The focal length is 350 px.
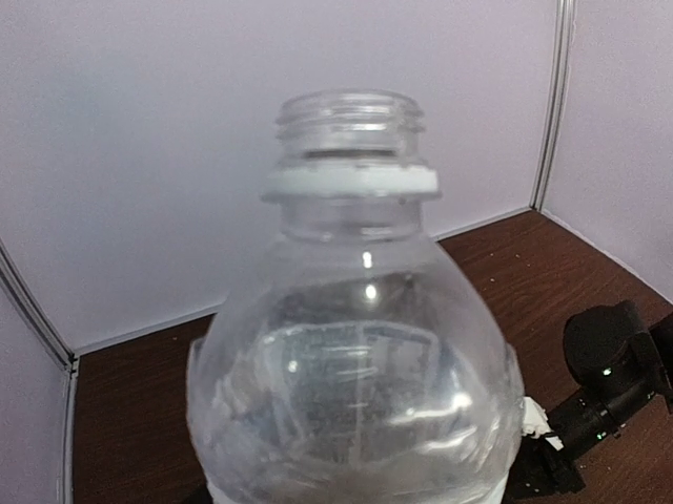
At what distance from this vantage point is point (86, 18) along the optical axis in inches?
12.02

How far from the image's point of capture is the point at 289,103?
0.499 meters

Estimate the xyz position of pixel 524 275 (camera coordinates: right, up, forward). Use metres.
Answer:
(0.354, -0.026, 0.642)

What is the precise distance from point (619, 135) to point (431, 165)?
0.467 metres

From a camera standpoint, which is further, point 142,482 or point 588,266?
point 588,266

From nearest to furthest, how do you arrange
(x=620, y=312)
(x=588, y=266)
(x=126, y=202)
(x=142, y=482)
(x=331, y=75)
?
(x=620, y=312) → (x=142, y=482) → (x=126, y=202) → (x=331, y=75) → (x=588, y=266)

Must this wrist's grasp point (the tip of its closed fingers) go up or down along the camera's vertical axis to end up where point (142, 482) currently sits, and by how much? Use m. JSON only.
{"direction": "down", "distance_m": 0.231}

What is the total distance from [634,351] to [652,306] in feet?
1.752

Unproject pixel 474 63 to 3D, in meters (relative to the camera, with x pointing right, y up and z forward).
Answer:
(0.257, 0.395, 0.596)

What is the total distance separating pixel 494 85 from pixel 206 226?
0.634 metres

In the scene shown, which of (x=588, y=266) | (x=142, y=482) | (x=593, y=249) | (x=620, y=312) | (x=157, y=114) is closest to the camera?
(x=620, y=312)

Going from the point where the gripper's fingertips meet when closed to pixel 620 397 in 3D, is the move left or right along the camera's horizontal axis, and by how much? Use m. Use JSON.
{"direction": "right", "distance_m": 0.234}

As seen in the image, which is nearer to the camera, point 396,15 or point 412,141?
point 396,15

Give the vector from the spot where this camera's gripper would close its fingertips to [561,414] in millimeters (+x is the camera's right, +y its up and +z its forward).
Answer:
(195, -86, 169)

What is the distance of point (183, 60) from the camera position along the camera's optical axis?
1.319 feet

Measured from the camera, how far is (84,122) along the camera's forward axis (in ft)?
1.241

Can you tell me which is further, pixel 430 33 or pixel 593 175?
pixel 593 175

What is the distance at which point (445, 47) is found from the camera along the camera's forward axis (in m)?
0.554

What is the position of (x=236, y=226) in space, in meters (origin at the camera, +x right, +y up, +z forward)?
(-0.183, 0.060, 0.570)

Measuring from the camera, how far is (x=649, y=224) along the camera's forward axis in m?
0.592

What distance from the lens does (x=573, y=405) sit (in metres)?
0.257

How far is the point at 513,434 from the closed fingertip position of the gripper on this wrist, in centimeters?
22.8

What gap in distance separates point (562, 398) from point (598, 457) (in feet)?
0.346

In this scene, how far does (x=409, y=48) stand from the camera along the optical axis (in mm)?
531

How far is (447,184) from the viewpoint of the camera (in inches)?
28.40

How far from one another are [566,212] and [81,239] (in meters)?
1.080

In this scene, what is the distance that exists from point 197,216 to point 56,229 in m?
0.241
